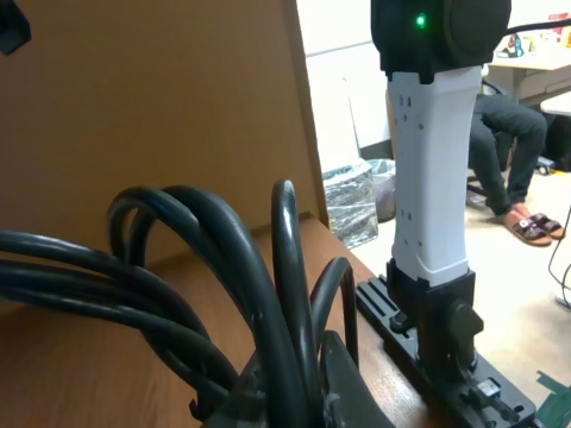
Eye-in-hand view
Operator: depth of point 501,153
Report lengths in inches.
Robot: 87.9 in.
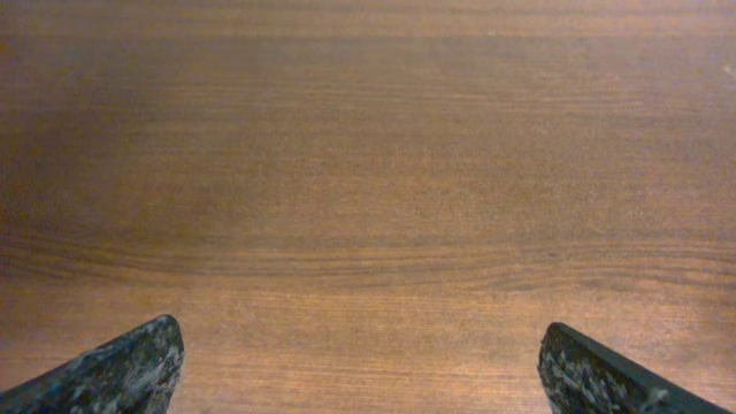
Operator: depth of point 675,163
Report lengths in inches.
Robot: 13.0 in.
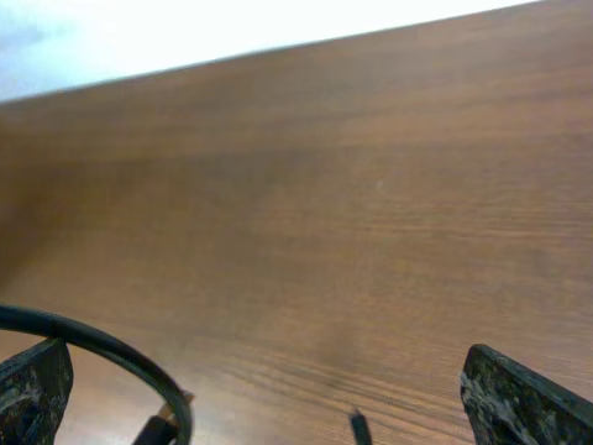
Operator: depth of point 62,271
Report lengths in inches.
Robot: 23.2 in.
